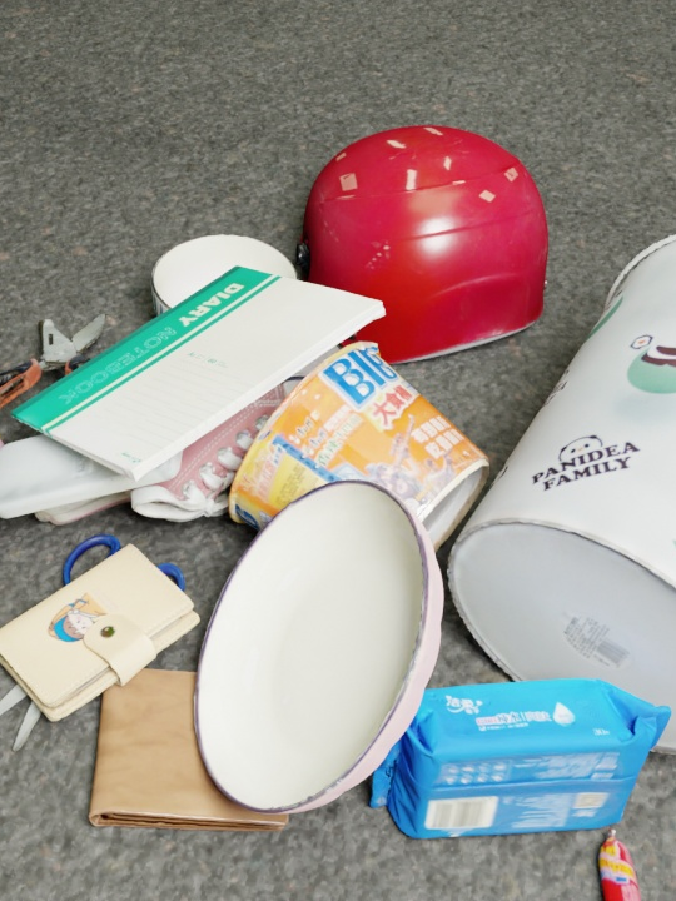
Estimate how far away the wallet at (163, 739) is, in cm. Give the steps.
Edge pixels: (88, 816), (287, 816)
True size parallel to the image plane ≈ 11.9 cm
Size in the image = 287 - 88 = 199 px
Focal length ≈ 1150 px
Distance = focal length · true size / size in the image = 1150 · 11.9 / 199 = 68.8 cm
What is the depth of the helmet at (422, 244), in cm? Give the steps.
Edge pixels: (297, 248), (548, 247)
True size parallel to the image plane ≈ 20.8 cm
Size in the image = √((548 - 297)² + (248 - 247)²) = 251 px
Distance = focal length · true size / size in the image = 1150 · 20.8 / 251 = 95.3 cm
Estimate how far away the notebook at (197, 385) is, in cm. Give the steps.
Edge pixels: (13, 413), (385, 310)
True size parallel to the image plane ≈ 25.2 cm
Size in the image = √((385 - 13)² + (413 - 310)²) = 386 px
Distance = focal length · true size / size in the image = 1150 · 25.2 / 386 = 75.1 cm
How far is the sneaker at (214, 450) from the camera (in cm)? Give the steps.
Edge pixels: (37, 517), (331, 353)
True size parallel to the image plane ≈ 23.1 cm
Size in the image = √((331 - 37)² + (517 - 353)²) = 337 px
Distance = focal length · true size / size in the image = 1150 · 23.1 / 337 = 78.8 cm
